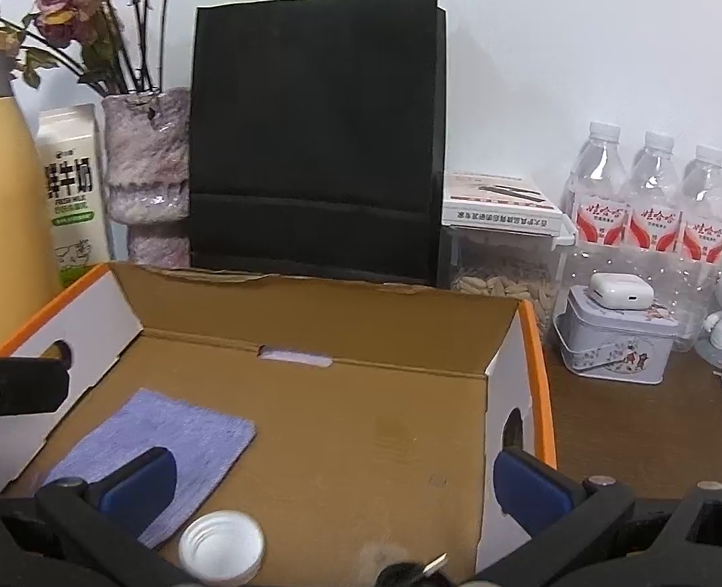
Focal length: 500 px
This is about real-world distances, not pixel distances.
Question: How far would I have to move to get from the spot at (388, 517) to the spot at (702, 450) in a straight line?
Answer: The distance of the spot at (388, 517) from the spot at (702, 450) is about 271 mm.

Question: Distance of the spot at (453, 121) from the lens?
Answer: The z-distance from the camera to the spot at (453, 121) is 510 mm.

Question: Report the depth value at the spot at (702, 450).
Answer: Looking through the camera, the spot at (702, 450) is about 319 mm away.

